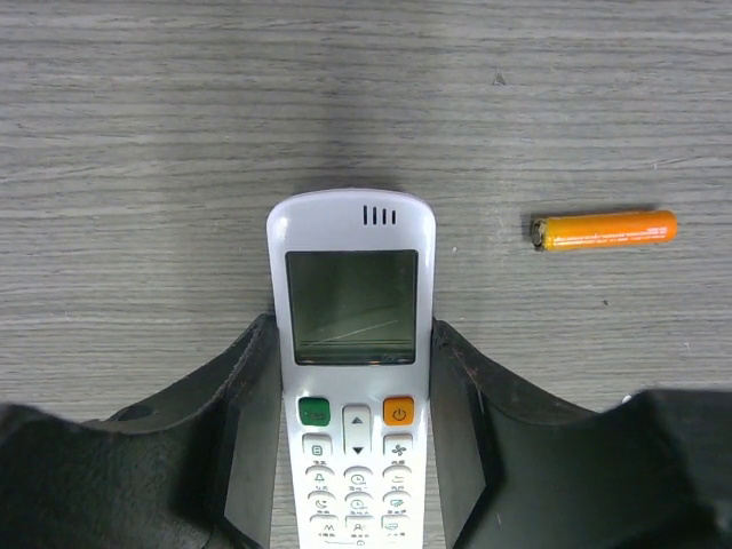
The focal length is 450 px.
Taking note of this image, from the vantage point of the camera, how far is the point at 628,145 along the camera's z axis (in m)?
0.136

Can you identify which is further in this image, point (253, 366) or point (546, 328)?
point (546, 328)

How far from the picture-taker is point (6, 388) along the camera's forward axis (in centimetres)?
15.4

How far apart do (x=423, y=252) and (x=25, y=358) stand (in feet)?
0.454

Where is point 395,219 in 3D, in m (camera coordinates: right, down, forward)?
(0.007, -0.015, 0.119)

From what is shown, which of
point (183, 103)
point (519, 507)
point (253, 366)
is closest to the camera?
point (519, 507)

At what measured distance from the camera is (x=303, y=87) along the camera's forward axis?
125mm

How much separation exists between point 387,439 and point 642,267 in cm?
10.3

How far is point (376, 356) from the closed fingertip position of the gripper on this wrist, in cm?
1.9

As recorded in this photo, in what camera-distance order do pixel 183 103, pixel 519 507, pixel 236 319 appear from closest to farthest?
pixel 519 507, pixel 183 103, pixel 236 319

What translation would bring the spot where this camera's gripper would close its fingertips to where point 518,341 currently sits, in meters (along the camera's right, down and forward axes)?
(0.057, 0.005, 0.010)

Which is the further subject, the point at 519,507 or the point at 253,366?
the point at 253,366

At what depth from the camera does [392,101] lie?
0.127 m

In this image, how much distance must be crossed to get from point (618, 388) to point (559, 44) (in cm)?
12.4

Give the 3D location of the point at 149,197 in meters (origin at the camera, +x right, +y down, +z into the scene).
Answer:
(-0.065, -0.024, 0.133)

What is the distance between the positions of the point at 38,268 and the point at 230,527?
0.354 feet

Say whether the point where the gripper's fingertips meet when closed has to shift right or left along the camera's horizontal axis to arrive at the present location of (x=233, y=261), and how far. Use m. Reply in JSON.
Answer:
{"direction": "left", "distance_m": 0.039}

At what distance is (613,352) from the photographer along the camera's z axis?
0.535 ft

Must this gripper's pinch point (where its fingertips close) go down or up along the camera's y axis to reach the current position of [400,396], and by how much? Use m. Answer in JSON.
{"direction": "down", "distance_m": 0.018}

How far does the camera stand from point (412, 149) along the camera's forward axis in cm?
13.2

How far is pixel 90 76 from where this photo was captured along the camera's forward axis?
0.120 m

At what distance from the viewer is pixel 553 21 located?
0.122 metres

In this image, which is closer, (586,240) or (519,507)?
(519,507)

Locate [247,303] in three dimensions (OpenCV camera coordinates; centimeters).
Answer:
(-3.9, 0.9, 14.8)

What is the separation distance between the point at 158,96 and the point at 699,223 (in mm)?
172

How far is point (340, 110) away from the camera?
0.127 metres
